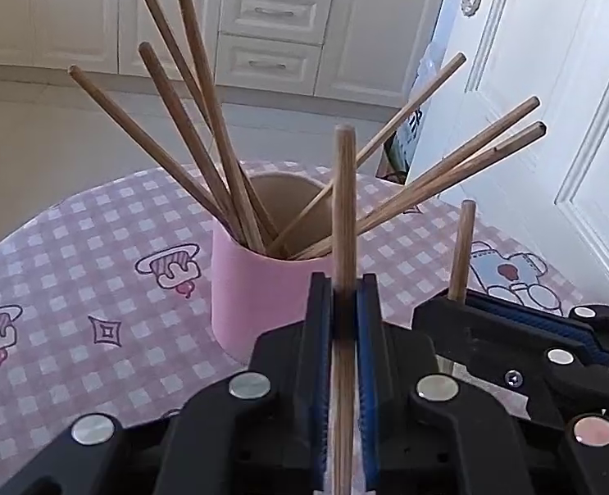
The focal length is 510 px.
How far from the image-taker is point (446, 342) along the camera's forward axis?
144mm

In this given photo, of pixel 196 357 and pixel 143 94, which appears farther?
pixel 143 94

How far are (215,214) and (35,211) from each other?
1.32 meters

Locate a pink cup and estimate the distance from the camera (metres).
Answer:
(259, 297), 0.285 metres

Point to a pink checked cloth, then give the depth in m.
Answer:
(54, 363), 0.306 m

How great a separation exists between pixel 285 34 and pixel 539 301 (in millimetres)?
1610

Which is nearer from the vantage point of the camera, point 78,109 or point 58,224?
point 58,224

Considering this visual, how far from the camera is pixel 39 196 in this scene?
1391 millimetres

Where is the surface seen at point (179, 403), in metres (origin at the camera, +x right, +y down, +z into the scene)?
(-0.080, 0.101, 0.305)

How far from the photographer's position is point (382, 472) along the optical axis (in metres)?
0.07

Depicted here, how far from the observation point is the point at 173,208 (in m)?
0.43

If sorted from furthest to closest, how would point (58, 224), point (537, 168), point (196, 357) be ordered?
1. point (537, 168)
2. point (58, 224)
3. point (196, 357)

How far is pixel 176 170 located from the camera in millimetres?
230

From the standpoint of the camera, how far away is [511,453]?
6.5 centimetres

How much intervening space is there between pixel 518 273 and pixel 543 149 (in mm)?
292

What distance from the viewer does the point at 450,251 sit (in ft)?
1.46

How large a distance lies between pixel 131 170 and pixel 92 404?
137.5 centimetres

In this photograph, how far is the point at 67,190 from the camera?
1.44m

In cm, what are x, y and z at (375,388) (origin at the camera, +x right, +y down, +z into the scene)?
(1.2, 2.4, 8.3)
